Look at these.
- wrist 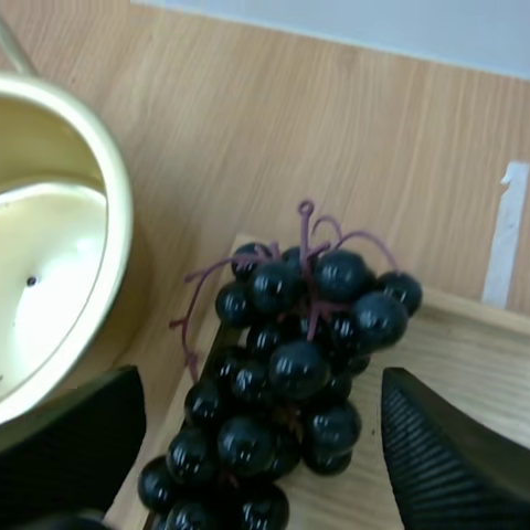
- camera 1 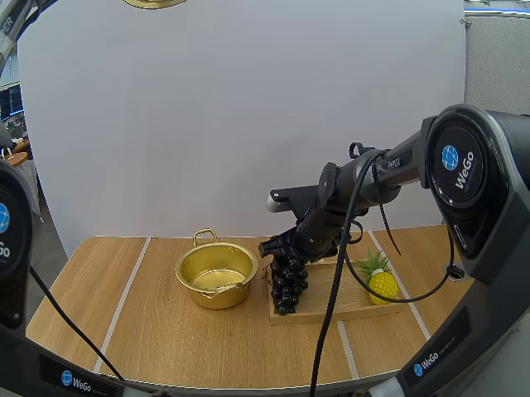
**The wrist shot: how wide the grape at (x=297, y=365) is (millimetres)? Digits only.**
21

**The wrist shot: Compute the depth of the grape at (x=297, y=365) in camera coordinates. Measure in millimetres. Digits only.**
144

